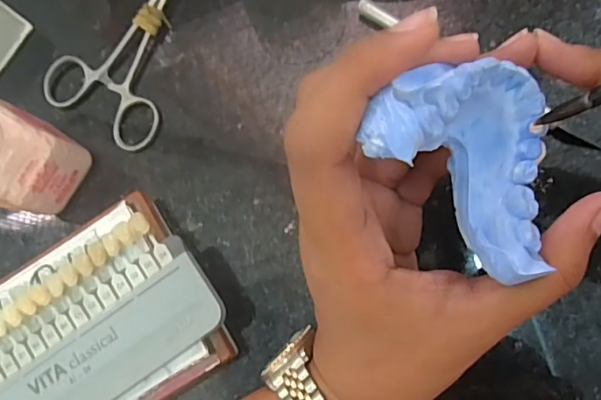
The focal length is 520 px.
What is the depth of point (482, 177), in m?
0.123
